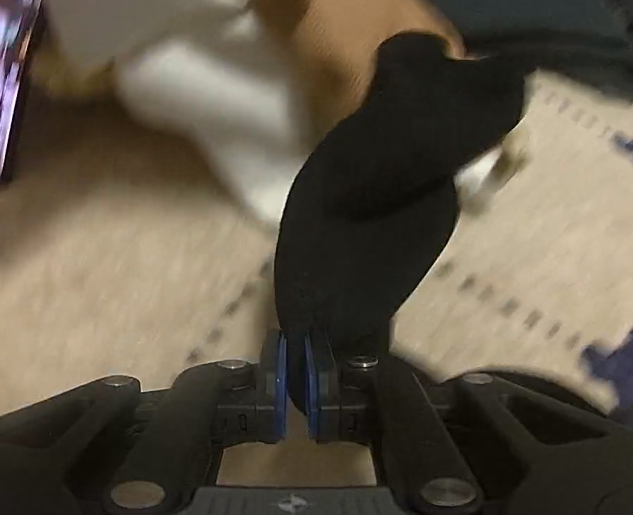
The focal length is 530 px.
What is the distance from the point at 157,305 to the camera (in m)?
0.240

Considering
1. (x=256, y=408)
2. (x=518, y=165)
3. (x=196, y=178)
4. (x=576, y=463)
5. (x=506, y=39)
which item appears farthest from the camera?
(x=506, y=39)

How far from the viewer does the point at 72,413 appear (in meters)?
0.076

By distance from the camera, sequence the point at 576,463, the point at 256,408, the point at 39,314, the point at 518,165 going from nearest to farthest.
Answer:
the point at 576,463 → the point at 256,408 → the point at 39,314 → the point at 518,165

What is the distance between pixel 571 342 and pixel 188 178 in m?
0.229

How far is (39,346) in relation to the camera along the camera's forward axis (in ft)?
0.710

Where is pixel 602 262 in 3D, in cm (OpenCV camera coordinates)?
(17.6, 0.6, 29.1)

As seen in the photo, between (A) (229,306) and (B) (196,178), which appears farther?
(B) (196,178)

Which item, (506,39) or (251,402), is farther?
(506,39)

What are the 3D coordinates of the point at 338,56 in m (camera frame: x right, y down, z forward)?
(0.010, -0.086, 0.215)

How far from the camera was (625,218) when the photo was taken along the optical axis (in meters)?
0.320

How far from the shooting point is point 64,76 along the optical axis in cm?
23.6

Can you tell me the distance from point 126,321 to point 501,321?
0.185m

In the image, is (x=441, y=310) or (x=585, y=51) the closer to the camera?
(x=441, y=310)

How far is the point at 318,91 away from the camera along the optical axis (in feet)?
0.761

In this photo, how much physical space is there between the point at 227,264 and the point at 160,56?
0.107m

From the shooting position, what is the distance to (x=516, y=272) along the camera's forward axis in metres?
0.280

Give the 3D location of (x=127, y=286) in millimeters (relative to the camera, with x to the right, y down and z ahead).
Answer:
(-91, 15, 244)

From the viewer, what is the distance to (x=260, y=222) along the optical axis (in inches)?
10.78

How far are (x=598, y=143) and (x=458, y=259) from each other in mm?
193

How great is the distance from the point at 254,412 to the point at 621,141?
0.411m

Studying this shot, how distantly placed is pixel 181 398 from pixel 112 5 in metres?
0.209

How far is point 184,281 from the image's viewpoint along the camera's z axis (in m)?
0.250
